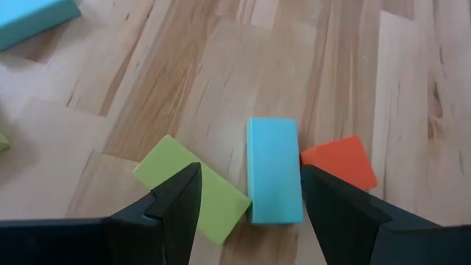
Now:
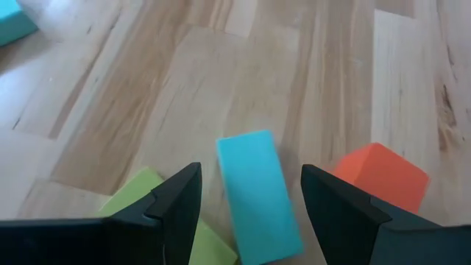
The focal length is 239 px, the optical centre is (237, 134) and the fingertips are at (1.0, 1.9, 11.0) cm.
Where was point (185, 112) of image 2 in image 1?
[218, 96]
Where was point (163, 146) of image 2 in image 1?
[199, 125]
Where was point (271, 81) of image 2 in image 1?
[292, 71]
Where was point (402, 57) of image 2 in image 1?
[401, 55]
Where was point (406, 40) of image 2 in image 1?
[406, 39]
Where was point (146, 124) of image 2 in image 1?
[185, 105]
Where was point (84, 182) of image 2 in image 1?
[134, 155]
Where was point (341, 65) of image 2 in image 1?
[350, 59]
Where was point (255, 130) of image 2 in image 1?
[278, 113]
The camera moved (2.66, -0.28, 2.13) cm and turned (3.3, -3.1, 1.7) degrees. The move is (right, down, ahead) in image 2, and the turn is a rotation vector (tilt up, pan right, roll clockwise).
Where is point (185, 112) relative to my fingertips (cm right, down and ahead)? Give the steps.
In image 1: (218, 96)
Lens distortion: small
Without the rotation = (218, 96) rotated by (-3.3, 3.1, -1.7) degrees = (230, 110)
Shift in x = 230 - 185 = 45 px
Pixels from centre = 230 - 237 = -7 px
Depth = (focal length * move right - pixels from centre * move ahead) / shift = (239 * 2.66 - (-7) * 2.13) / 45 = (635.74 - (-14.91)) / 45 = 650.65 / 45 = 14.5 cm
Right of the camera = (x - centre x) * depth / focal length = (185 - 237) * 14.5 / 239 = -3.2 cm
Down from the camera = (y - centre y) * depth / focal length = (112 - 134) * 14.5 / 239 = -1.3 cm
From the fingertips = (right, down, depth) - fingertips = (-3.2, -1.3, 14.5) - (1.0, 1.9, 11.0) = (-4.2, -3.2, 3.5) cm
Between the fingers? no
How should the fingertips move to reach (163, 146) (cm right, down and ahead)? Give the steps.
In image 1: (199, 125)
Lens distortion: small
Without the rotation = (199, 125) rotated by (-3.3, 3.1, -1.7) degrees = (212, 140)
Shift in x = 212 - 163 = 49 px
Pixels from centre = 212 - 237 = -25 px
Depth = (focal length * move right - pixels from centre * move ahead) / shift = (239 * 2.66 - (-25) * 2.13) / 49 = (635.74 - (-53.25)) / 49 = 688.99 / 49 = 14.1 cm
Right of the camera = (x - centre x) * depth / focal length = (163 - 237) * 14.1 / 239 = -4.4 cm
Down from the camera = (y - centre y) * depth / focal length = (146 - 134) * 14.1 / 239 = 0.7 cm
From the fingertips = (right, down, depth) - fingertips = (-4.4, 0.7, 14.1) - (1.0, 1.9, 11.0) = (-5.4, -1.2, 3.1) cm
Between the fingers? no
